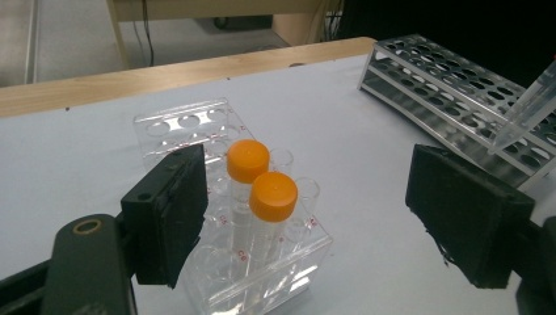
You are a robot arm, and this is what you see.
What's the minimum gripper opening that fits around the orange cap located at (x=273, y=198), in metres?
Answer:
The breadth of the orange cap located at (x=273, y=198) is about 0.020 m.
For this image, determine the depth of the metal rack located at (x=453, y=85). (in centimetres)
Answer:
The range from the camera to the metal rack located at (x=453, y=85) is 32.6 cm.
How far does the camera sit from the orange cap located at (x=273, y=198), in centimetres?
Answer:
The orange cap located at (x=273, y=198) is at a depth of 12.1 cm.
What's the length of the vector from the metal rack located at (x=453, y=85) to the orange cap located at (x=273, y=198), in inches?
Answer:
The straight-line distance between the metal rack located at (x=453, y=85) and the orange cap located at (x=273, y=198) is 12.1 in.
